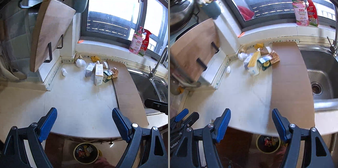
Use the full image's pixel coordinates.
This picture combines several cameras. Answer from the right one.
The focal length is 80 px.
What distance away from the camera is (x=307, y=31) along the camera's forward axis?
35.0cm

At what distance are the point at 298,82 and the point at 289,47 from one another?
25.0 centimetres

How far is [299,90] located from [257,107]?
171 mm

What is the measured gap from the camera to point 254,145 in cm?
77.7

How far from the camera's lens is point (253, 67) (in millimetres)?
354

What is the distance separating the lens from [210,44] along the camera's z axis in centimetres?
35.8

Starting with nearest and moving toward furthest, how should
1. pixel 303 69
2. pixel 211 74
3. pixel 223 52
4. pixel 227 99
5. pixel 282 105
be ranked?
pixel 282 105, pixel 303 69, pixel 227 99, pixel 211 74, pixel 223 52

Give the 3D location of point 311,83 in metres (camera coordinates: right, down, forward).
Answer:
(0.401, -0.007, 0.447)

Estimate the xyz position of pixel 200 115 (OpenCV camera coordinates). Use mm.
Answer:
(-325, 190, 377)

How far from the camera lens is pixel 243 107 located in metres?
0.31

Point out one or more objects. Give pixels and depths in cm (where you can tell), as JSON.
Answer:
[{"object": "brown board", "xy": [288, 82], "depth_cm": 29.1}, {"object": "steel sink", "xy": [326, 76]}, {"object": "tall white carton", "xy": [253, 63], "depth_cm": 35.7}, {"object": "small white wad", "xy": [228, 69], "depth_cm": 46.3}, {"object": "green carton", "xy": [266, 62], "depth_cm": 36.3}, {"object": "yellow bin", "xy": [268, 143], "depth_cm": 71.7}]

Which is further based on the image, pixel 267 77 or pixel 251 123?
pixel 267 77

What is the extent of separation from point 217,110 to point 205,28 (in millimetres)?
427

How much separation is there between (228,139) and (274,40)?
0.79m

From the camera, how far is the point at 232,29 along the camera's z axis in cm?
45.9

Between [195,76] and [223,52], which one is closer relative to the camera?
[195,76]

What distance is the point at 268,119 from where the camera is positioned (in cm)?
25.1

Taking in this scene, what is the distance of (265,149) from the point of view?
617 mm
